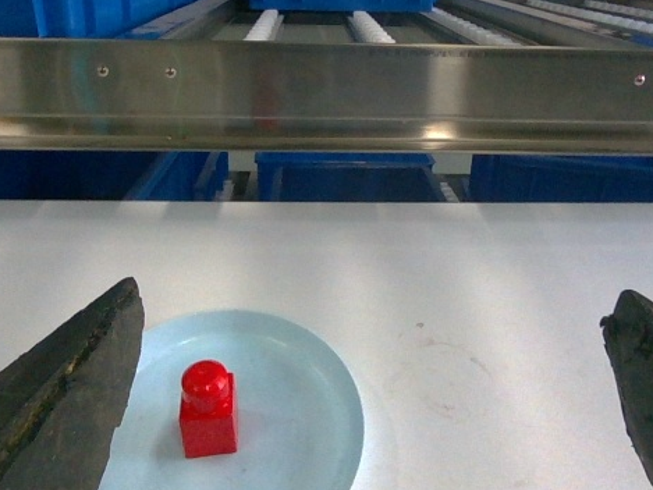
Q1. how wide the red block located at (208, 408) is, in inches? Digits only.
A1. 1.2

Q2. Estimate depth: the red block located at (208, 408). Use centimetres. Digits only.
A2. 31.2

